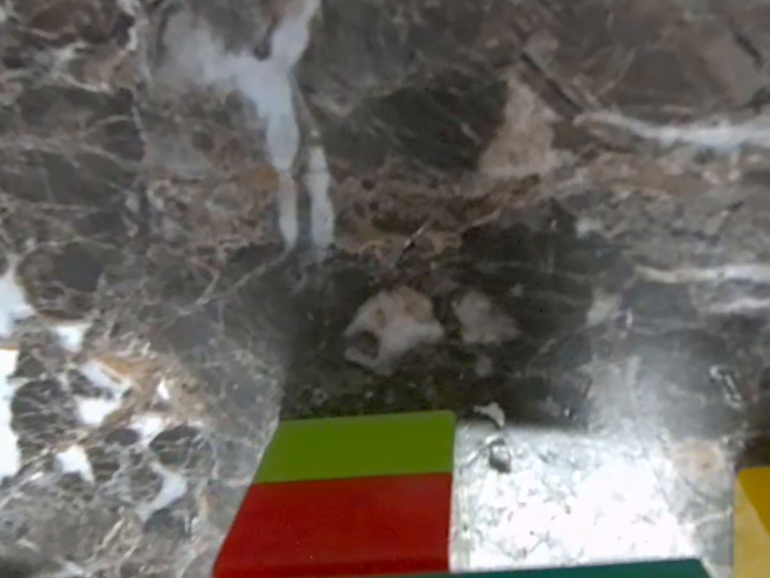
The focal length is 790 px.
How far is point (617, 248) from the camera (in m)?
0.128
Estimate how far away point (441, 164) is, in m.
0.126
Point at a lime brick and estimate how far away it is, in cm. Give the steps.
Pixel: (421, 441)
Edge pixels: (265, 452), (454, 441)
Apparent size = √((454 - 265)² + (452 - 441)²) = 189 px
Physical size ≈ 2.9 cm
Depth = focal length × physical size / apparent size = 790 × 2.9 / 189 = 12.1 cm
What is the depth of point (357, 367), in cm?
13.6
